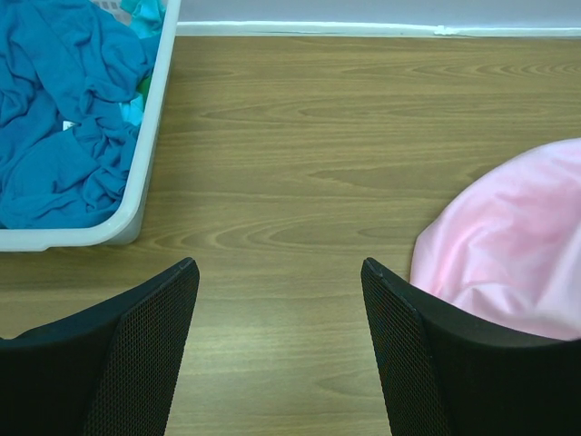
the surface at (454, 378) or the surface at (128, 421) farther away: The surface at (128, 421)
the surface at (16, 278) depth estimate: 35.2 centimeters
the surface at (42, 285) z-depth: 35.0 centimeters
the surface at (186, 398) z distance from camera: 31.3 centimeters
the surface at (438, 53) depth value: 50.3 centimeters
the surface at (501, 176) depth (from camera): 38.7 centimeters
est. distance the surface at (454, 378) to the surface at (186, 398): 30.4 centimeters
